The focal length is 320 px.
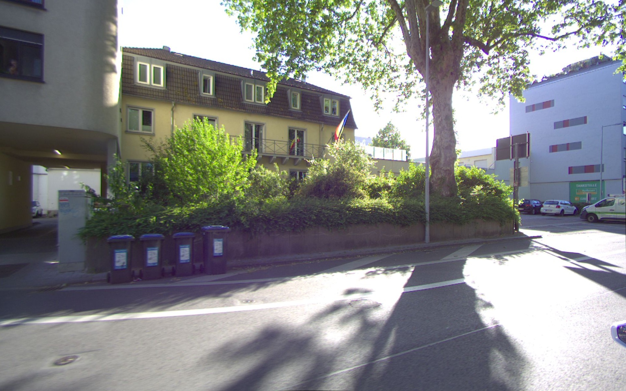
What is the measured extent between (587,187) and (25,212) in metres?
52.0

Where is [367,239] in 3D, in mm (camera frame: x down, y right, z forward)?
(1390, 1786, 11008)

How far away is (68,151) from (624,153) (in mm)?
51650

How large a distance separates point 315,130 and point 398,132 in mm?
23854

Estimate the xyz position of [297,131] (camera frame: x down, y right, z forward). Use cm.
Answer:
(-524, -148, 2643)

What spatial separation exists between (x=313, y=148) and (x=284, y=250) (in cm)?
1779

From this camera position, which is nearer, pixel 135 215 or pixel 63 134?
pixel 135 215

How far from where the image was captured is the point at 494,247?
11.3m

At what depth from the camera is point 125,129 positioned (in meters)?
19.8

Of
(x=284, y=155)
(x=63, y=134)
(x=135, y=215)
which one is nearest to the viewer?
(x=135, y=215)

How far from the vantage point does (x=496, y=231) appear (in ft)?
48.8

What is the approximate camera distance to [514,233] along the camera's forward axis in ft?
49.1

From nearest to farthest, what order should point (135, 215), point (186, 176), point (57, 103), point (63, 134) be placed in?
point (135, 215) < point (186, 176) < point (57, 103) < point (63, 134)

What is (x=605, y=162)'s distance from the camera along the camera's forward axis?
1435 inches

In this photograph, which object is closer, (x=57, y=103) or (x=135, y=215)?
(x=135, y=215)

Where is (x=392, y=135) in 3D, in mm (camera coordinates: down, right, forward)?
(-9013, 11480, 47877)

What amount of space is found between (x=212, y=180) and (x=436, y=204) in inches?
344

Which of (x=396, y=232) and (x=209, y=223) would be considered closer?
(x=209, y=223)

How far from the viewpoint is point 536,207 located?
97.5 ft

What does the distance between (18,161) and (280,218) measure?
15211 mm

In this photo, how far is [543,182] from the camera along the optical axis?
41571 millimetres

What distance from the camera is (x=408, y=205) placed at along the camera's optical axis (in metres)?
12.4

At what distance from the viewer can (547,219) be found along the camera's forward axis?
932 inches
